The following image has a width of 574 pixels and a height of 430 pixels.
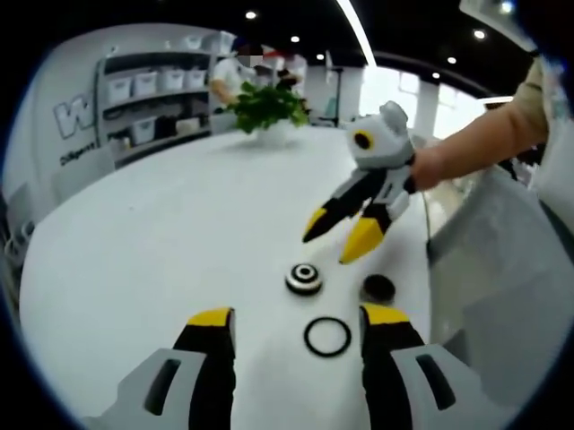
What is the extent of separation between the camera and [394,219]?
17.3 cm

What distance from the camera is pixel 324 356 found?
14.3 centimetres

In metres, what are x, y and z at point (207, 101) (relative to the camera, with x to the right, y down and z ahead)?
(-1.248, -1.732, 2.178)

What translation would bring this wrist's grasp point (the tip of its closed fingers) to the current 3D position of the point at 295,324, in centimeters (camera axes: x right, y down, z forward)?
(-0.1, 4.7, 5.7)

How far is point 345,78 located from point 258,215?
522.8cm

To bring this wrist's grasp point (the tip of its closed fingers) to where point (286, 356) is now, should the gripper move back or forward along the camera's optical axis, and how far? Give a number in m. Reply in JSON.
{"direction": "forward", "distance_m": 0.027}

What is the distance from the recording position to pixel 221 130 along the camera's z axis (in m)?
1.24

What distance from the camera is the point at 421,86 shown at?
3.08 metres

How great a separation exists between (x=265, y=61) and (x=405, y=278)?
3860 millimetres

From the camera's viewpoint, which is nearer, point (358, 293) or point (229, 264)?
point (358, 293)

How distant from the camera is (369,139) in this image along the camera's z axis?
19.2 cm

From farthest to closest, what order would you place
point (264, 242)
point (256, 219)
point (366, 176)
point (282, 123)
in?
point (282, 123) > point (256, 219) > point (264, 242) > point (366, 176)

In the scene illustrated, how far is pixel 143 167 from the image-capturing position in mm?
626

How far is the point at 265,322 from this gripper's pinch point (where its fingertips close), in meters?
0.08

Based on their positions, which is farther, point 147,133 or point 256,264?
point 147,133

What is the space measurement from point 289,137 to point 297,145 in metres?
0.23

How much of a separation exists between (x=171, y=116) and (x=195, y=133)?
1.629 ft

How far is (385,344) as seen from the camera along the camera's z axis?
62 millimetres

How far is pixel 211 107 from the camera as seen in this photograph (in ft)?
6.00

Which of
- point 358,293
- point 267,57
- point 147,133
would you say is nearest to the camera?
point 358,293

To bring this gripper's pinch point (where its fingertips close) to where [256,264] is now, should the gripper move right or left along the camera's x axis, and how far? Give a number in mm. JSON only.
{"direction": "left", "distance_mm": 51}

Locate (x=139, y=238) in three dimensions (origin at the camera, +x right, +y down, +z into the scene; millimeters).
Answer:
(-276, 33, 259)

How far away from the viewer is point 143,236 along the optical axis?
264 millimetres

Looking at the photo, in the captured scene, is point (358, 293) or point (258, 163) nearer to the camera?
point (358, 293)

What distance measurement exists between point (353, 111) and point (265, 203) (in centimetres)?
489.8

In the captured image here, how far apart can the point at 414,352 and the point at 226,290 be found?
199 mm

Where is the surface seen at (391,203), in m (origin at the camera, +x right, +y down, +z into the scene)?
(0.097, -0.016, 0.171)
